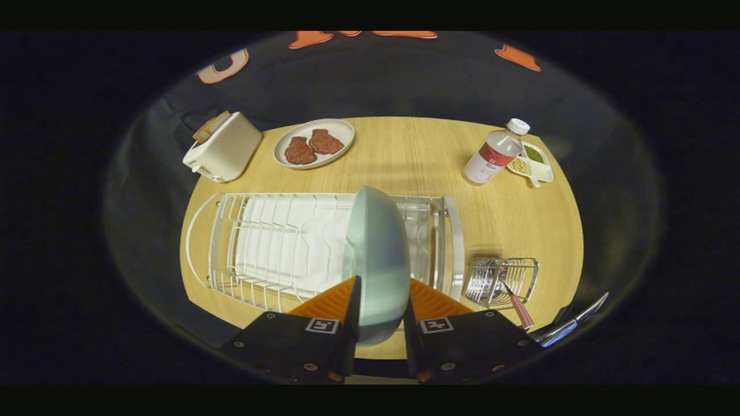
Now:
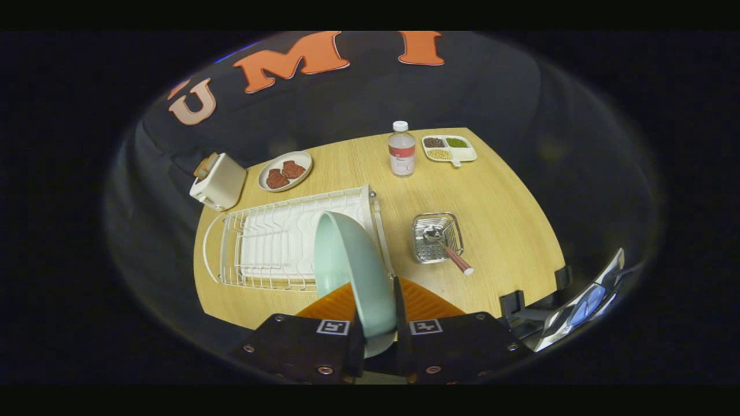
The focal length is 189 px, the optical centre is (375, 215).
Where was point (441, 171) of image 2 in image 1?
[516, 187]
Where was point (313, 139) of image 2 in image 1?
[360, 109]
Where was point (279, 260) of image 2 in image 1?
[290, 270]
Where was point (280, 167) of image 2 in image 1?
[307, 136]
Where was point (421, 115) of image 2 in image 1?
[500, 110]
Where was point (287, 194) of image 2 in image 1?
[311, 174]
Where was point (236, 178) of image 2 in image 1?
[246, 143]
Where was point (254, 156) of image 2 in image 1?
[278, 119]
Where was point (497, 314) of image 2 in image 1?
hidden
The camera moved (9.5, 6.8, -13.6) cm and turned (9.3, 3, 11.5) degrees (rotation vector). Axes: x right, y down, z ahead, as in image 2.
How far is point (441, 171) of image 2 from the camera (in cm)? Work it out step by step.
Same point in image 1: (516, 187)
Lens distortion: too large to triangulate
Depth ~ 50.1 cm
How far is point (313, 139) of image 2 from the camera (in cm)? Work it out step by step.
Same point in image 1: (360, 109)
Lens distortion: too large to triangulate
Depth ~ 63.4 cm
